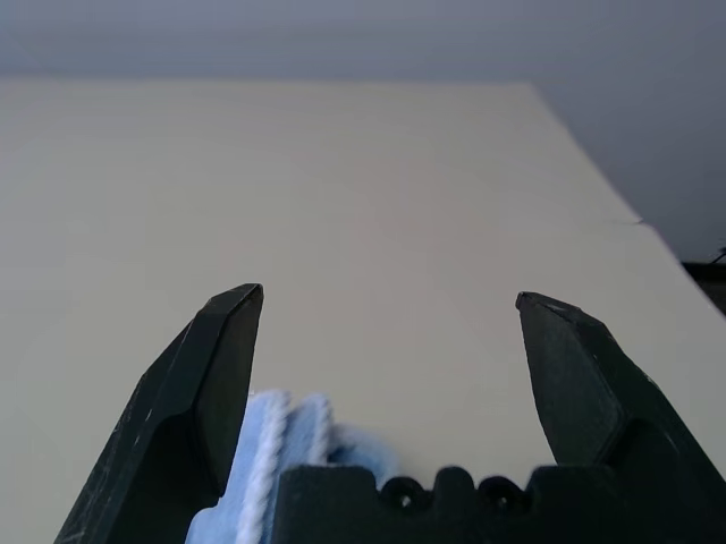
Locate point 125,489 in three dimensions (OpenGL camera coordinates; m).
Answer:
(-0.033, -0.031, -0.062)

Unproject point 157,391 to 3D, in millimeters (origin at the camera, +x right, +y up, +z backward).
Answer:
(-35, -21, -79)

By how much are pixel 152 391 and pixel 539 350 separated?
8.7 cm

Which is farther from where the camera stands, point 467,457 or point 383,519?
point 467,457

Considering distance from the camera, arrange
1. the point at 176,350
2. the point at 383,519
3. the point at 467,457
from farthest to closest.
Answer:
the point at 467,457 → the point at 176,350 → the point at 383,519

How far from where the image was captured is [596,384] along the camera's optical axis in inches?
3.31

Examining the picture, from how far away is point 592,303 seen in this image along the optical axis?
0.306m

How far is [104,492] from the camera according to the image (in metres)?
0.062

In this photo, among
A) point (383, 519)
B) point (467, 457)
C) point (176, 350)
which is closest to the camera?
point (383, 519)

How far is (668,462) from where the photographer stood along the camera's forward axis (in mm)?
70

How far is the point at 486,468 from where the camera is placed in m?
0.222

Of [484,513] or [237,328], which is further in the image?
[237,328]

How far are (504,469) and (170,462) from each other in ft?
0.635

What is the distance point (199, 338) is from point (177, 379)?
1.1 centimetres

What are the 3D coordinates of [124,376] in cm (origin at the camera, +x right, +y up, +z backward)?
(-13.9, -6.3, -26.5)

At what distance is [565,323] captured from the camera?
0.321 feet

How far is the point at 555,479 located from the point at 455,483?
0.014m

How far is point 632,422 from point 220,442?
0.075 m

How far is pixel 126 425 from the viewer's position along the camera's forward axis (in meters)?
0.072

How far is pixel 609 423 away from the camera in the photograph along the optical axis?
7.9cm

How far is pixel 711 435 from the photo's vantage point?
236mm

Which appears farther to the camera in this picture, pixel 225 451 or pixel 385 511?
pixel 225 451
